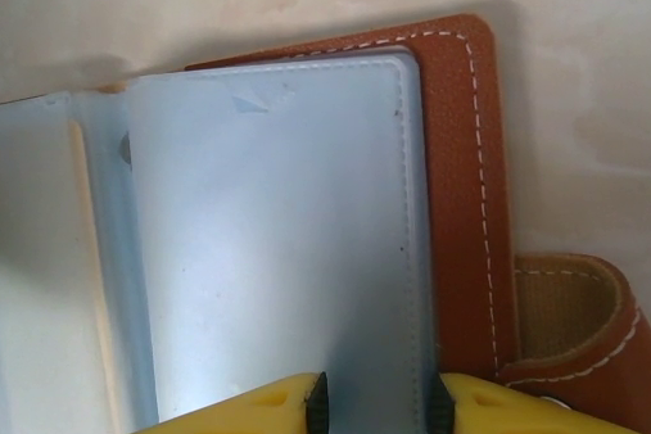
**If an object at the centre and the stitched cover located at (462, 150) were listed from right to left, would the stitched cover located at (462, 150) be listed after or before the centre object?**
Before.

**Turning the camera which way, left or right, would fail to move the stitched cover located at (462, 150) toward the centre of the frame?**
Left.

